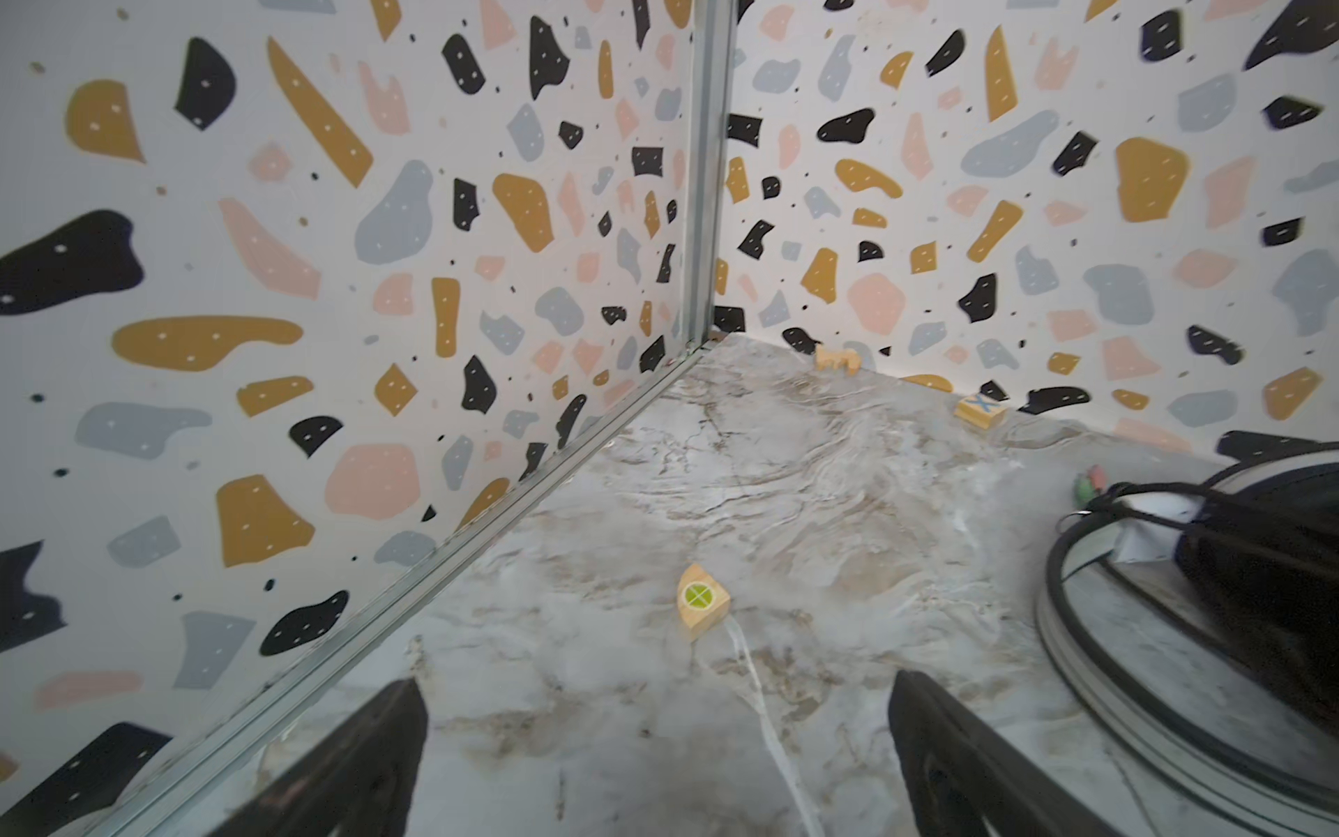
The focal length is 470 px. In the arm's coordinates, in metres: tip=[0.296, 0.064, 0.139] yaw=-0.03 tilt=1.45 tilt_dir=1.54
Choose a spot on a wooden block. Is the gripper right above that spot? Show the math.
Wooden block: pixel (704, 600)
Where the gripper would land: below the picture
Offset right in the picture ≈ 0.029 m
Offset up in the picture ≈ 0.120 m
Picture right, in the arm's axes = (cos(yaw), sin(yaw)) = (cos(-0.03), sin(-0.03)) = (1.000, -0.030)
Picture up, in the arm's axes = (-sin(yaw), cos(yaw)) = (0.030, 1.000)
Move = offset right × picture right + offset up × picture up = 0.029 × (1.000, -0.030) + 0.120 × (0.030, 1.000) = (0.033, 0.119) m
Goal = tip + move = (0.296, 0.064) + (0.033, 0.119) = (0.329, 0.183) m
Length of the move = √(0.033² + 0.119²) = 0.123 m
Lined up (within 0.02 m)? 0.123 ≥ 0.02, so no
